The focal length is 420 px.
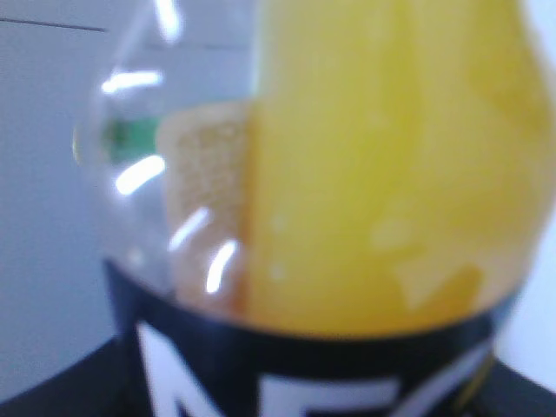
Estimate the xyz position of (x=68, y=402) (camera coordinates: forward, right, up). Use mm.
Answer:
(64, -31, -31)

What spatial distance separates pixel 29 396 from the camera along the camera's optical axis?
2.59 inches

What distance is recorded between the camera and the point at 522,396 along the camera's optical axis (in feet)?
0.22

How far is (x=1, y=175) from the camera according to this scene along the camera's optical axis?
0.25m

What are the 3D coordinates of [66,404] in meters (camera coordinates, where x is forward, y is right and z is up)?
(0.063, -0.031, -0.031)

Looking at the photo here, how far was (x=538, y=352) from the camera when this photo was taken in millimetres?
213

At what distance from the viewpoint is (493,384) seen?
70mm

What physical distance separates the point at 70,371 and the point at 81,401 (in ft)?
0.04

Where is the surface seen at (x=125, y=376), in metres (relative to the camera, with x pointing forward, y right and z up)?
(0.072, -0.026, -0.030)

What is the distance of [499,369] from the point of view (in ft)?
0.24

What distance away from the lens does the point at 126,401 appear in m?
0.07

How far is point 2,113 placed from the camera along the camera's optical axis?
0.25 meters

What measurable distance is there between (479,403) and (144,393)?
0.178ft

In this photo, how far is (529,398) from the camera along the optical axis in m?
0.07
